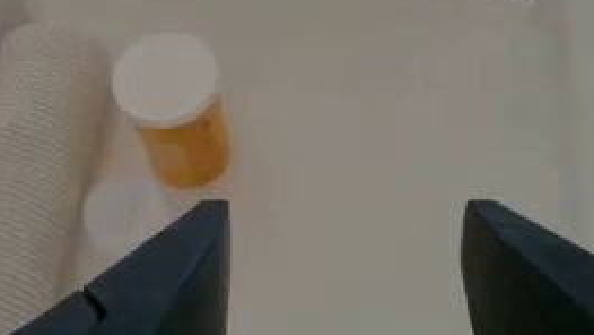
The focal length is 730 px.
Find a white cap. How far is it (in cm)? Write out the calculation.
Location: (168, 75)
Opposite edges: (114, 81), (217, 81)
Size in the image = 217 − 114 = 103 px
True size ≈ 4.5 cm
Distance from the camera = focal length × true size ÷ size in the image = 730 × 4.5 ÷ 103 = 31.9 cm
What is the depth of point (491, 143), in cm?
35.5
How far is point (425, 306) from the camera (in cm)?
31.3
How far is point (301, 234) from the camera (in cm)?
33.5
